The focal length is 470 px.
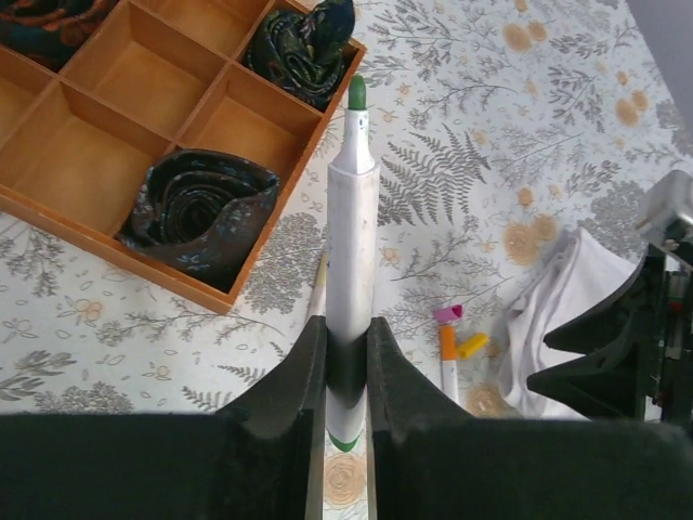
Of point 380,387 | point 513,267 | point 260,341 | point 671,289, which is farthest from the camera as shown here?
point 513,267

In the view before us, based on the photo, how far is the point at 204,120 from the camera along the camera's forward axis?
14.87 inches

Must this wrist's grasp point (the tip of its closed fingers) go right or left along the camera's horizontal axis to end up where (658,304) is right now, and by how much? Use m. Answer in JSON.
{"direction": "right", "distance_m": 0.177}

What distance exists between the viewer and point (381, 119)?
459 mm

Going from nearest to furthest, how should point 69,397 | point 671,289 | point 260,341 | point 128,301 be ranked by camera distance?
1. point 671,289
2. point 69,397
3. point 128,301
4. point 260,341

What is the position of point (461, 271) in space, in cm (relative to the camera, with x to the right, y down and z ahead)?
(11.1, 1.1, 44.8)

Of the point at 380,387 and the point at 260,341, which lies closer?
the point at 380,387

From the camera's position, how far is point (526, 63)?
1.822 ft

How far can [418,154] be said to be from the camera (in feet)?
1.523

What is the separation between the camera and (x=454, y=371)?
407mm

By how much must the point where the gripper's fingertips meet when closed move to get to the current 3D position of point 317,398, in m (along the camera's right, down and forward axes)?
(-0.006, 0.004, -0.066)

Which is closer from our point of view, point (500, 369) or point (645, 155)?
point (500, 369)

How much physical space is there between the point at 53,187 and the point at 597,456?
388 millimetres

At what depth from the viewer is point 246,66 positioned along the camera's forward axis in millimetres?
384

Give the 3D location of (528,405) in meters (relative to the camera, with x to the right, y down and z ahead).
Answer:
(0.160, 0.128, 0.402)

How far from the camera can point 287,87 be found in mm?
375

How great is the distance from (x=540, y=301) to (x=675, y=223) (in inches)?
9.51

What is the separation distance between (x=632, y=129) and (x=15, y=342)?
69.6 centimetres

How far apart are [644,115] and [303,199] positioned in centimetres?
50.4

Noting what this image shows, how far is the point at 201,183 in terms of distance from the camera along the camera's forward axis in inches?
13.10

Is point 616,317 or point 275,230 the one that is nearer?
point 616,317

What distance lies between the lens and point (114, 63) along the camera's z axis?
376 millimetres

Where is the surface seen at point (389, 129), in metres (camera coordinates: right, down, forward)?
(0.042, -0.129, 0.460)

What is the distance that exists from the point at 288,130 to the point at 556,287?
0.973 ft

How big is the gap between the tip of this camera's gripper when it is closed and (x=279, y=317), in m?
0.234

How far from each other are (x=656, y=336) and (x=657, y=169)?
1.491ft

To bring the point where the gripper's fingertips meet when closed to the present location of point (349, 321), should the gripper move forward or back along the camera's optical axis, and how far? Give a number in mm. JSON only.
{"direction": "back", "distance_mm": 27}
